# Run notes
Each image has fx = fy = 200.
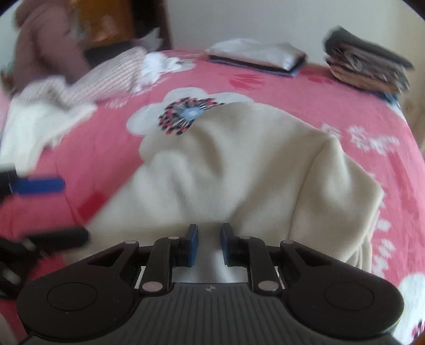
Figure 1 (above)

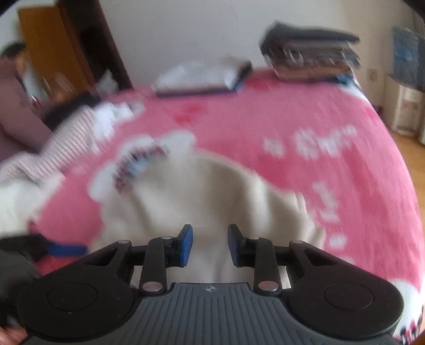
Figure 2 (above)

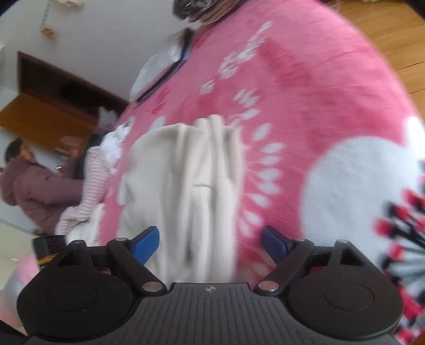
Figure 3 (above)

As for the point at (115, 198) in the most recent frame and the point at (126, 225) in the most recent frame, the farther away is the point at (115, 198) in the most recent frame.
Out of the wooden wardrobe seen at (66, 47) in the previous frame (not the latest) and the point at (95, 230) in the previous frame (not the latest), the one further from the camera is the wooden wardrobe seen at (66, 47) in the previous frame (not the latest).
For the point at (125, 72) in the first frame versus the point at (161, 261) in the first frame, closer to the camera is the point at (161, 261) in the first frame.
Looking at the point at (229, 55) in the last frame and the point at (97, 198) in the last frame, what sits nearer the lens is the point at (229, 55) in the last frame.
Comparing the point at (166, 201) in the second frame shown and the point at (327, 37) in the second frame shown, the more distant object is the point at (327, 37) in the second frame shown.
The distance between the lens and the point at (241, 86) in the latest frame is 23.1 cm.
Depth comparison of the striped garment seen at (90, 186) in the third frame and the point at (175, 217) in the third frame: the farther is the striped garment seen at (90, 186) in the third frame.
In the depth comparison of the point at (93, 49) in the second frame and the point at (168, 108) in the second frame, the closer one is the point at (168, 108) in the second frame.
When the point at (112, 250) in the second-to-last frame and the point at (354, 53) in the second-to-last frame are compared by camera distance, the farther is the point at (354, 53) in the second-to-last frame.
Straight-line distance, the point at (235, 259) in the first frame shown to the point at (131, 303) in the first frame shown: 6.1 cm.
